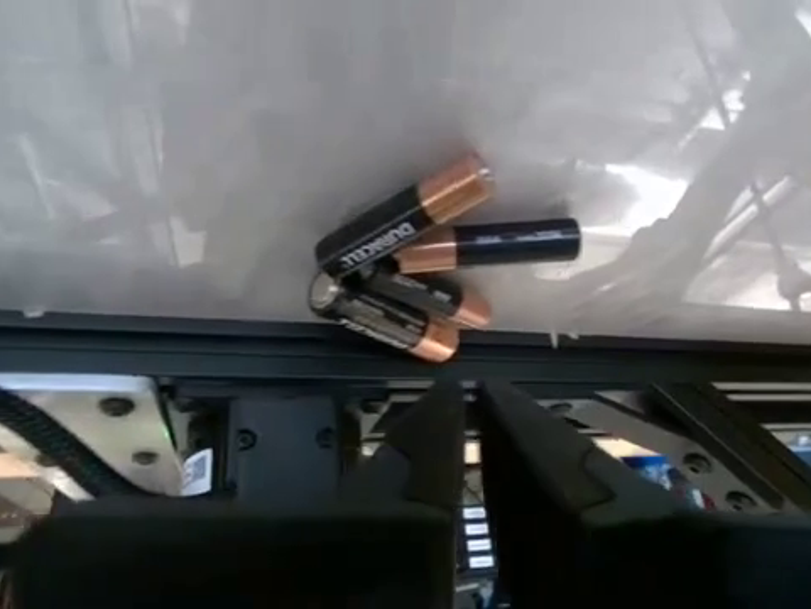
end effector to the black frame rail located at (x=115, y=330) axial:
4.7 centimetres.
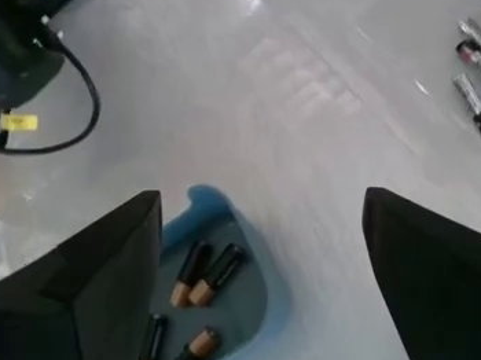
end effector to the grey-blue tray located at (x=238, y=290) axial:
16.1 centimetres.
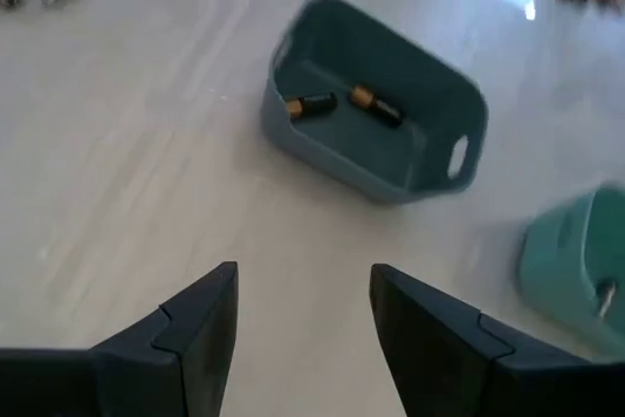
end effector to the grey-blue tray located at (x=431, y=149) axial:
21.4 centimetres.
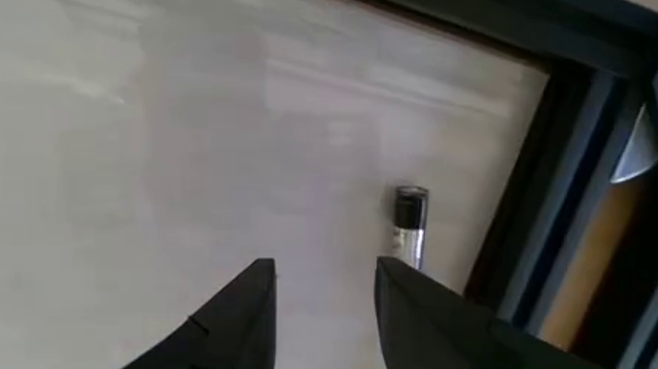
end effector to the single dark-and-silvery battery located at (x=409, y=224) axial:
4.8 centimetres.
